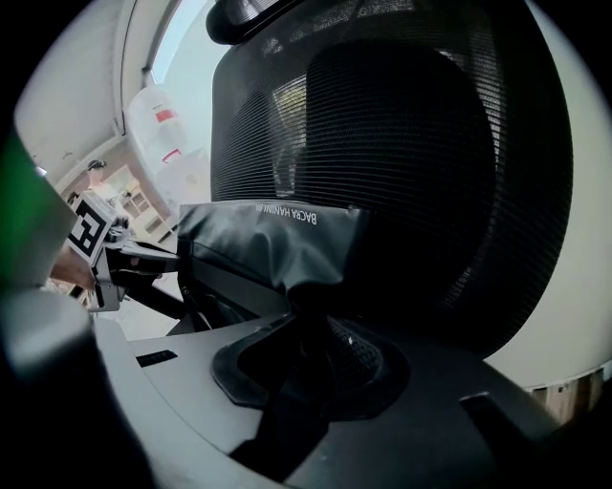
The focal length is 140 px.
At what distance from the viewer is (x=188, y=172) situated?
0.559 meters

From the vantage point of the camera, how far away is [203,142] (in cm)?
59.2

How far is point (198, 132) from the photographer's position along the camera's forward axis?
0.589 metres

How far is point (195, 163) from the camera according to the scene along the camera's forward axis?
572mm

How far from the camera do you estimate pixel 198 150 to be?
0.562 m
